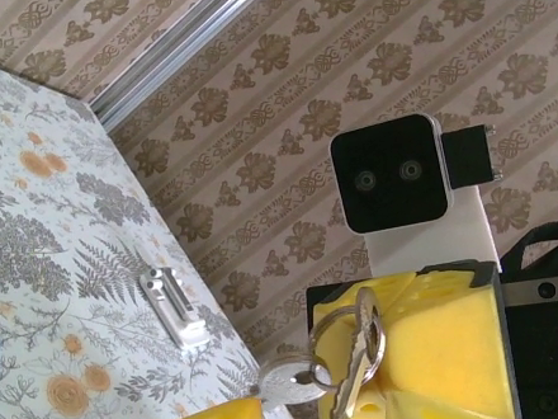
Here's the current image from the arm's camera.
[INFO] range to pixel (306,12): 81.1 cm
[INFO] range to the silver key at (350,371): 10.7 cm
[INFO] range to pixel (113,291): 57.1 cm
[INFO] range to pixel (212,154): 84.9 cm
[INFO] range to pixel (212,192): 84.4 cm
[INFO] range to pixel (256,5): 84.0 cm
